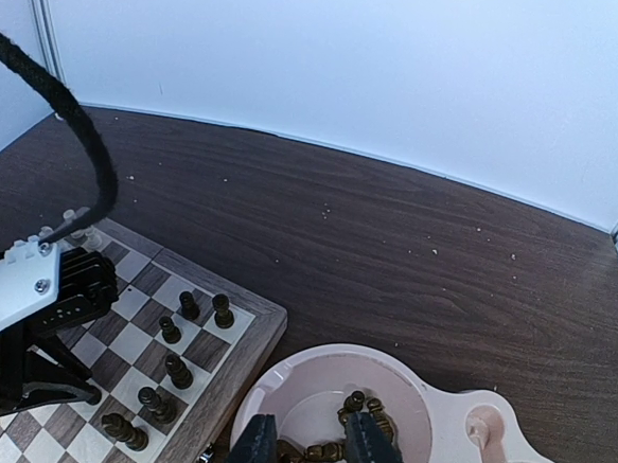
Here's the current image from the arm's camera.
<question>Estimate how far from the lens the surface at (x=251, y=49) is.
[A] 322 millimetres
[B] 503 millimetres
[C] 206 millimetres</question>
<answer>[B] 503 millimetres</answer>
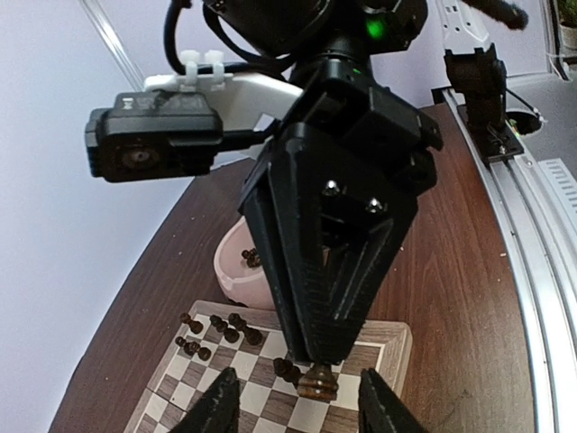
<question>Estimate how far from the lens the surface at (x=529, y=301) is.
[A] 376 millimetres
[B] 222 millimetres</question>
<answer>[B] 222 millimetres</answer>
